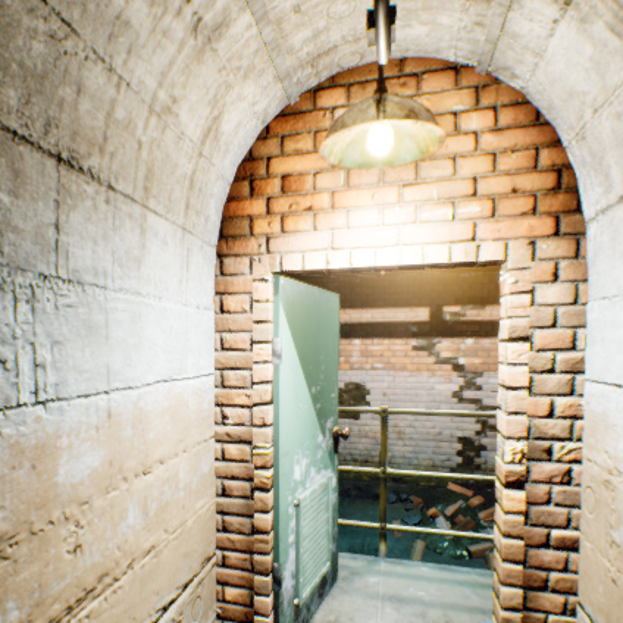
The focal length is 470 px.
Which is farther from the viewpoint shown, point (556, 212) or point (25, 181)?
point (556, 212)

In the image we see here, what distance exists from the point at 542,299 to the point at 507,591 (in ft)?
4.33

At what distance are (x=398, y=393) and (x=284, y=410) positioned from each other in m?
4.71

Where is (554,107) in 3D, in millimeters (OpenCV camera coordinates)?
(963, -803, 2186)

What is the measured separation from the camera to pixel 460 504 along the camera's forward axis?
6.41 metres

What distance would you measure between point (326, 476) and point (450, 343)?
13.8ft

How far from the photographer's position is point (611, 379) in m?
1.92

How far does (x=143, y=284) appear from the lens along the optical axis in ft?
5.72

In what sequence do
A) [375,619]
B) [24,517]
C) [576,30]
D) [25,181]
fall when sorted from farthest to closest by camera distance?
[375,619]
[576,30]
[25,181]
[24,517]

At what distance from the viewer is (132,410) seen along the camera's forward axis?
5.31ft

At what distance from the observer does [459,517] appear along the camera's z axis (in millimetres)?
6195

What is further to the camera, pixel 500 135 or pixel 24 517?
pixel 500 135

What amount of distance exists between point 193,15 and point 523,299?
170 centimetres

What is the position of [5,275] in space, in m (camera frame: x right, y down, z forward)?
(-0.75, -0.09, 1.08)

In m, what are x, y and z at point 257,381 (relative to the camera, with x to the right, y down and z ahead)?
(-0.28, 0.37, 2.37)

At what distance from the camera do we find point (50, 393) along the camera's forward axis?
1203mm

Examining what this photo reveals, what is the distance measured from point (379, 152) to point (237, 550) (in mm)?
2041

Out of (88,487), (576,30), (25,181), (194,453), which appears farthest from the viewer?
(194,453)

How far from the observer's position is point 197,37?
1721 mm

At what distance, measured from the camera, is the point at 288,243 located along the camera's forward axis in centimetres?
243

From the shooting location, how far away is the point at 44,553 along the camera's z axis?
1.13 m

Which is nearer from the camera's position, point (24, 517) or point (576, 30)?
point (24, 517)

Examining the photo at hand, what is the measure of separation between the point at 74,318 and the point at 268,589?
1.79 metres
